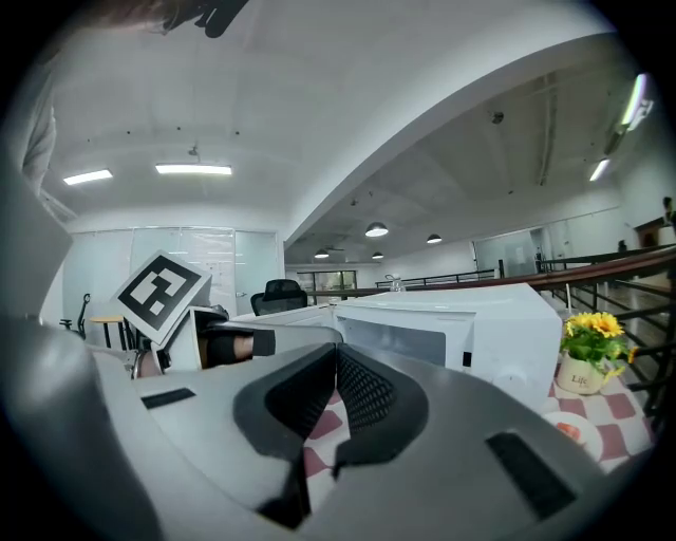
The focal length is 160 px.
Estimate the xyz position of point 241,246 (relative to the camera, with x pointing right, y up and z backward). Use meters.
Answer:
(-2.010, 0.468, -2.940)

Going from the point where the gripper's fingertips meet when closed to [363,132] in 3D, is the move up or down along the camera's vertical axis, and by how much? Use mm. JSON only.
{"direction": "up", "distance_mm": 1377}

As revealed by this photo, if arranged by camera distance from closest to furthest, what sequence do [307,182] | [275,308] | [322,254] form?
1. [275,308]
2. [307,182]
3. [322,254]

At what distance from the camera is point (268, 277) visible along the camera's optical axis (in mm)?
3191

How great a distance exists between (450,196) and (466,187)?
55.2 centimetres

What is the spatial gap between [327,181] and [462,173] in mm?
3617

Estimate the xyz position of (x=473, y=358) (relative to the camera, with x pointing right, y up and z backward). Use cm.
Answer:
(15.4, -10.2, -13.8)

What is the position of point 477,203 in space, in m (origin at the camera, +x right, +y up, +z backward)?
(4.437, 2.136, -3.981)

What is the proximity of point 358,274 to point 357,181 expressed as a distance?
5.023 metres

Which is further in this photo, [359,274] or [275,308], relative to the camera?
[359,274]

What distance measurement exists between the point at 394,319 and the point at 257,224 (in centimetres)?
355.0

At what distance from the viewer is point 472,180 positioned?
10.472 feet

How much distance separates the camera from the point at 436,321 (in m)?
0.205

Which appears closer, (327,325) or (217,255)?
(327,325)

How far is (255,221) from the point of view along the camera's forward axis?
3083mm

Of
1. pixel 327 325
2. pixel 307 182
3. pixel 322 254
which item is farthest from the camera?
pixel 322 254

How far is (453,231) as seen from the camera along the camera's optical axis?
4776 mm

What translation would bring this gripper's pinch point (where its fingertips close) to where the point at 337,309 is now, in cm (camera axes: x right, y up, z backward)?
(0.0, -5.0, -30.2)

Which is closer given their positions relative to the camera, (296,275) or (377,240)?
(296,275)

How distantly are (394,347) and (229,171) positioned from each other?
110.90 inches

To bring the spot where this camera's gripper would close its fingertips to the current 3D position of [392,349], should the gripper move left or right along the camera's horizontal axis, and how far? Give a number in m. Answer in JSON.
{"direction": "right", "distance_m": 0.194}

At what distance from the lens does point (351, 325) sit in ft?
1.470

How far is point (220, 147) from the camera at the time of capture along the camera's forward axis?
2.015m

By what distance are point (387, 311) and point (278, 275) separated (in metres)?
3.332

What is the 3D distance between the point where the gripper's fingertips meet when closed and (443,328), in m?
0.181

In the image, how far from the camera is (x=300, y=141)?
2.347m

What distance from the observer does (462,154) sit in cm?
245.5
